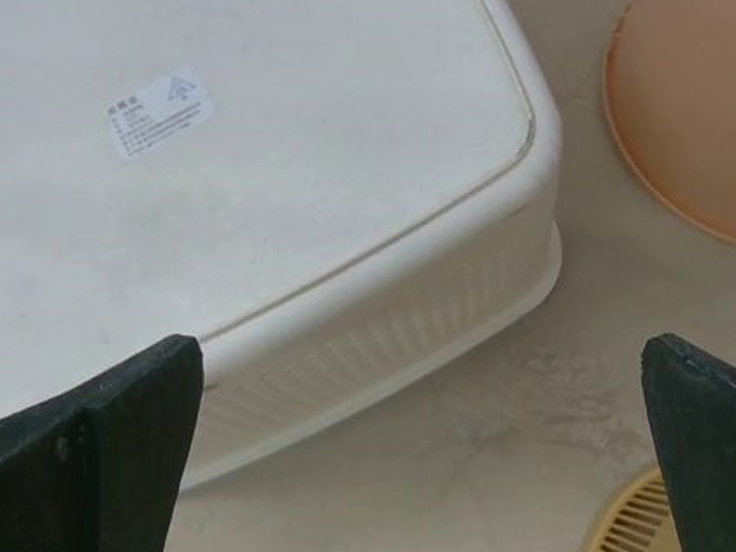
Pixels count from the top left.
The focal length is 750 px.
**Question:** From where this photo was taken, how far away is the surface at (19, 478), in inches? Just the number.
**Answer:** 3.4

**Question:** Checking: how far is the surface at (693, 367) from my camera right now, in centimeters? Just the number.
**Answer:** 12.1

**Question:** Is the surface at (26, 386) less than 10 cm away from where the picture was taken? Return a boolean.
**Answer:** false

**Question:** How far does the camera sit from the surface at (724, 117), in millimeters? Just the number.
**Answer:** 358

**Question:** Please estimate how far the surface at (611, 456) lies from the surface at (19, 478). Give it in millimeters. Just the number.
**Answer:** 423

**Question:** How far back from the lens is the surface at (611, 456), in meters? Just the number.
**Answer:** 0.452

